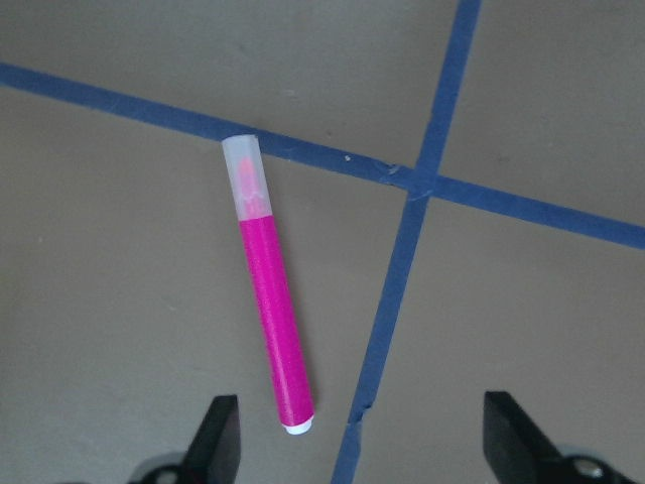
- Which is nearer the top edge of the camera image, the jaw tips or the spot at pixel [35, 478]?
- the jaw tips
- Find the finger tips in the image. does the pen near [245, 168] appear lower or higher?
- higher
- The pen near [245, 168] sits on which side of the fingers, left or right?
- left
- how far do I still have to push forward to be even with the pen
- 5.0 cm
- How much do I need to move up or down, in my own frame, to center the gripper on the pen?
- up by 8.4 cm
